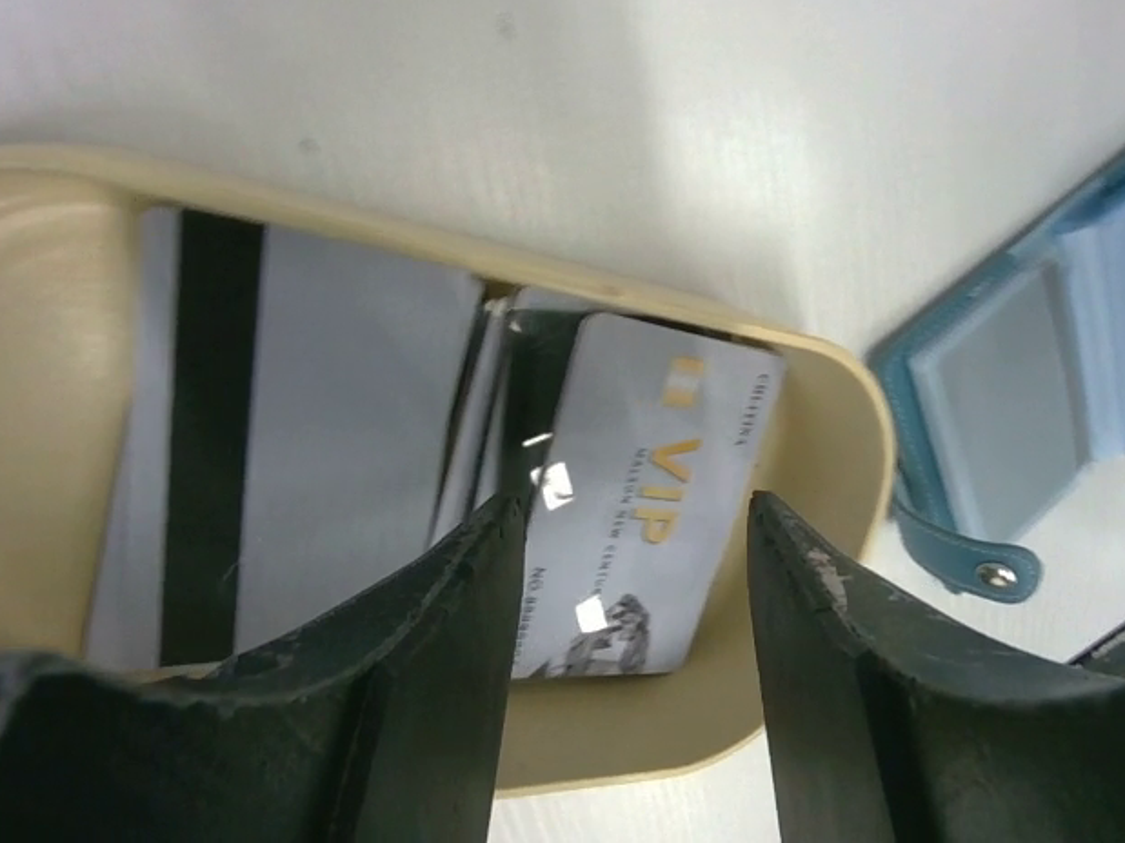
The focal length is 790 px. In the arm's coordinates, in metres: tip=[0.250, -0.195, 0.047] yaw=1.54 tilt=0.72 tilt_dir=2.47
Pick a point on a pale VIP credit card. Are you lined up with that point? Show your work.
Pale VIP credit card: at (644, 471)
Where the gripper would land if lowered vertically: (585, 467)
Error right in the picture ≈ 0.014 m
Error up in the picture ≈ -0.005 m
Picture right, in the arm's axes = (cos(yaw), sin(yaw)) = (cos(1.54), sin(1.54)) = (0.031, 1.000)
Picture up, in the arm's axes = (-sin(yaw), cos(yaw)) = (-1.000, 0.031)
Move = error right · picture right + error up · picture up = 0.014 · (0.031, 1.000) + (-0.005) · (-1.000, 0.031) = (0.005, 0.014) m
Target = tip + move = (0.250, -0.195) + (0.005, 0.014) = (0.255, -0.181) m
Distance to move = √(0.005² + 0.014²) = 0.015 m
Lined up (within 0.02 m)? 0.015 < 0.02, so yes
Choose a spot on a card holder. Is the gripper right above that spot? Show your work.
Card holder: at (1051, 362)
Where the gripper would land if lowered vertically: (585, 467)
Error right in the picture ≈ 0.167 m
Error up in the picture ≈ -0.002 m
Picture right, in the arm's axes = (cos(yaw), sin(yaw)) = (cos(1.54), sin(1.54)) = (0.031, 1.000)
Picture up, in the arm's axes = (-sin(yaw), cos(yaw)) = (-1.000, 0.031)
Move = error right · picture right + error up · picture up = 0.167 · (0.031, 1.000) + (-0.002) · (-1.000, 0.031) = (0.007, 0.167) m
Target = tip + move = (0.250, -0.195) + (0.007, 0.167) = (0.257, -0.028) m
Distance to move = √(0.007² + 0.167²) = 0.167 m
Lined up (within 0.02 m)? 0.167 ≥ 0.02, so no
